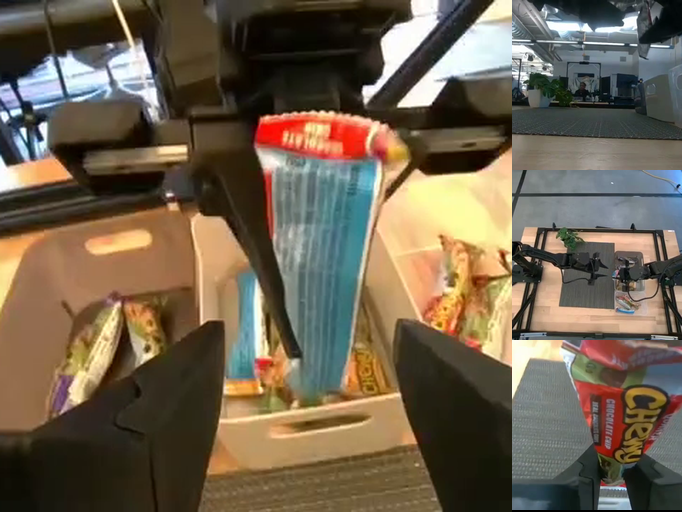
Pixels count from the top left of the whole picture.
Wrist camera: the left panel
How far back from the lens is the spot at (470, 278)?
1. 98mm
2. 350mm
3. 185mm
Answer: 2
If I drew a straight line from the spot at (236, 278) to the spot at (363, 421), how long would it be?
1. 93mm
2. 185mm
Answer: 2
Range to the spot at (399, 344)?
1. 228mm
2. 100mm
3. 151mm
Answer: 2
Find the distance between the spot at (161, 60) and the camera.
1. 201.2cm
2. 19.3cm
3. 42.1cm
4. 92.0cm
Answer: 3
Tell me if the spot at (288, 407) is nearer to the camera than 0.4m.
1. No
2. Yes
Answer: 2
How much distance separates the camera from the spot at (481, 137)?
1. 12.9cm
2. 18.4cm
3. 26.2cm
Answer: 2
